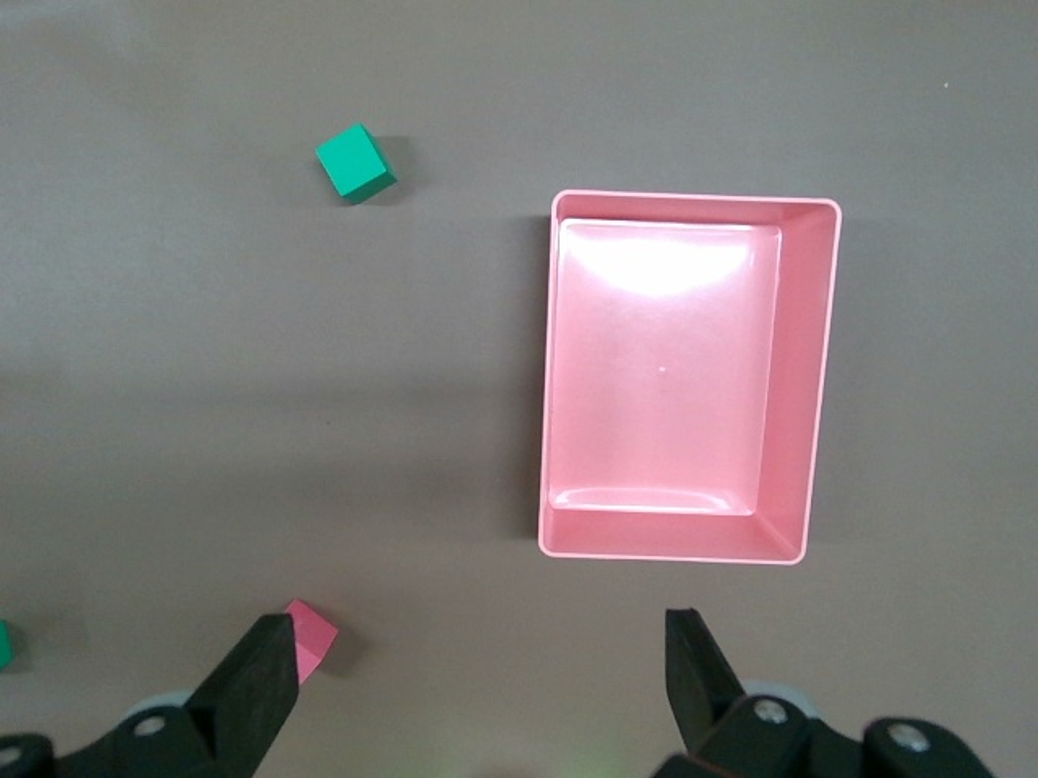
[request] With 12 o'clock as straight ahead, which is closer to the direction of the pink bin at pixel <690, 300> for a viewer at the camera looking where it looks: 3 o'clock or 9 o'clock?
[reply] 3 o'clock
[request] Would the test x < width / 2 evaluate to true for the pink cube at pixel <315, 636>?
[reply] yes
